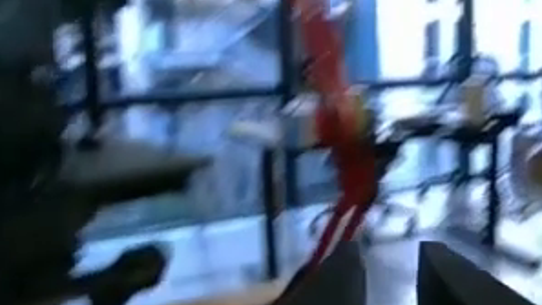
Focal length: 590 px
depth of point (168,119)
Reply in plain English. Roughly 3.72 m.
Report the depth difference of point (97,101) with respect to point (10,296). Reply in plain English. I'd say 1.15 m.
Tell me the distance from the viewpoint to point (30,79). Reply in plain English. Point (30,79) sits about 0.45 m away.
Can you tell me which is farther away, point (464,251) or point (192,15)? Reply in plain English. Point (192,15), by depth.
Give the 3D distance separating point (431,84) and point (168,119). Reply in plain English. I'd say 1.89 m.
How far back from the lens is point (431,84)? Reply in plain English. About 4.25 m.
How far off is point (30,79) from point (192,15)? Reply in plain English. That's roughly 3.37 m.
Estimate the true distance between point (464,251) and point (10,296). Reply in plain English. Somewhere around 3.10 m.
